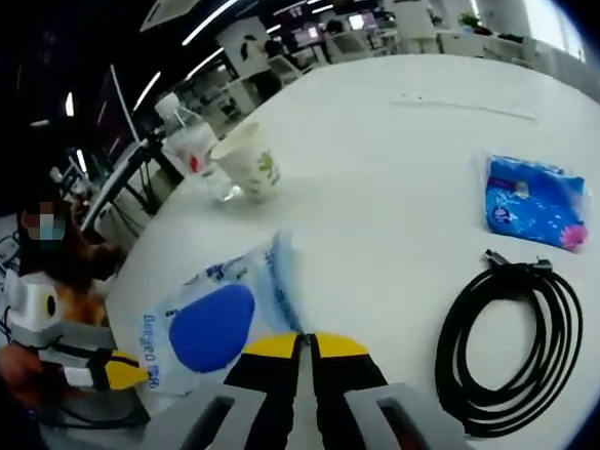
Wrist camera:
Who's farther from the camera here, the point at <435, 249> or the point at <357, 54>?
The point at <357, 54>.
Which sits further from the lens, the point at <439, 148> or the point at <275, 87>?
The point at <275, 87>.
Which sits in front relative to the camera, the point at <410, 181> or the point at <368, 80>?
The point at <410, 181>.
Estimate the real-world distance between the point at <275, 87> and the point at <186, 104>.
About 91.9 inches.
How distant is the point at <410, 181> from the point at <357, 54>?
About 105.3 inches.
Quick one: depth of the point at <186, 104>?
About 143.8 inches.
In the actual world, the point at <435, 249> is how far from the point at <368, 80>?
About 20.4 inches.
